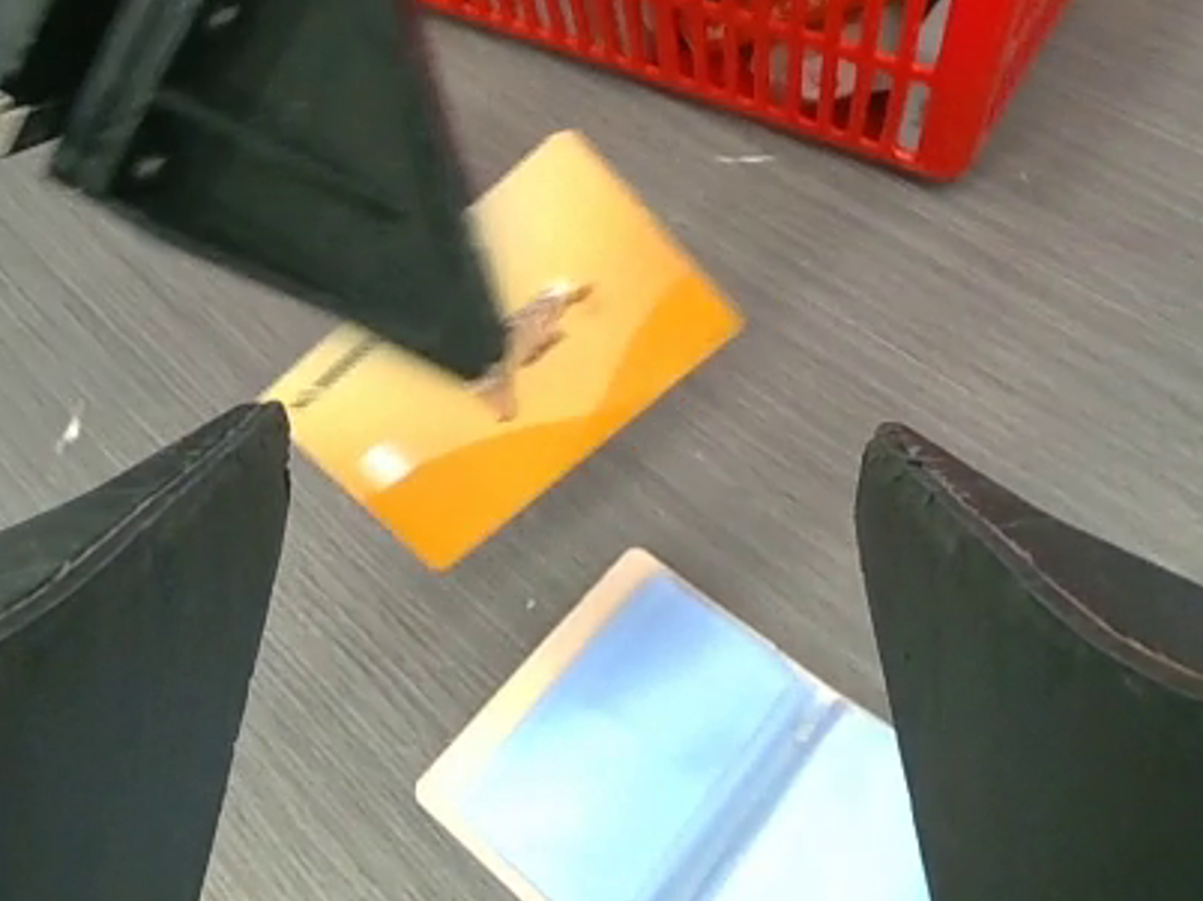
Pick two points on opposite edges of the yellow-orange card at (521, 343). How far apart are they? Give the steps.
Actual size ≈ 8.0 cm
Edges: (352, 496), (657, 222)
Size in the image = √((657 − 352)² + (496 − 222)²) = 410 px
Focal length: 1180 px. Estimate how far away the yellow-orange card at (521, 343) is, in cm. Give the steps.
Distance from the camera = focal length × actual size ÷ size in the image = 1180 × 8.0 ÷ 410 = 23.0 cm
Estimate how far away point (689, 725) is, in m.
0.344
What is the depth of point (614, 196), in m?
0.222
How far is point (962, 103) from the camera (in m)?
0.423
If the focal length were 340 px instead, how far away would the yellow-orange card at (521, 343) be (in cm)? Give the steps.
Distance from the camera = focal length × actual size ÷ size in the image = 340 × 8.0 ÷ 410 = 6.6 cm
